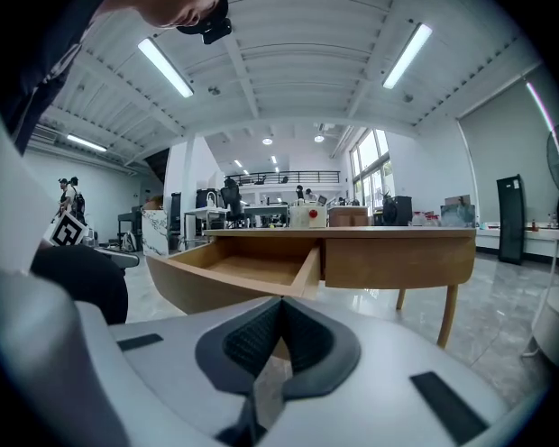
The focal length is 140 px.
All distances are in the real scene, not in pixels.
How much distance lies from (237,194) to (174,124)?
7.622 ft

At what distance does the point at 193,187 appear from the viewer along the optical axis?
2632 millimetres

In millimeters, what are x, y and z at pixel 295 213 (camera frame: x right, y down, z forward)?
(52, -34, 445)

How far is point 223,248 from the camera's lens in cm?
48.7

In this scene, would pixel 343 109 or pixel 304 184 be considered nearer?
pixel 343 109

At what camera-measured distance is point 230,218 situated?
106.46 inches

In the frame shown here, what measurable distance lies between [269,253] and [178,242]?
2.868 metres

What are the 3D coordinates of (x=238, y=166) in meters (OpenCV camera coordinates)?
(-2.304, -3.223, 7.189)

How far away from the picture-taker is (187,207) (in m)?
2.485

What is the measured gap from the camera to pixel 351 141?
6.143 meters

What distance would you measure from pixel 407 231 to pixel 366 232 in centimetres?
8.8

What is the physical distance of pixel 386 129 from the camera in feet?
7.464

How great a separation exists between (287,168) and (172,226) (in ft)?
19.619

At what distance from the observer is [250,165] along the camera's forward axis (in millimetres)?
7109

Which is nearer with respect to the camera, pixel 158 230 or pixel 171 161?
pixel 158 230

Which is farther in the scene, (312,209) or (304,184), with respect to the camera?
(304,184)

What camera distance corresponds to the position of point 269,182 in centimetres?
736.1

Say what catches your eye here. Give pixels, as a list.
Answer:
- drawer (233, 270)
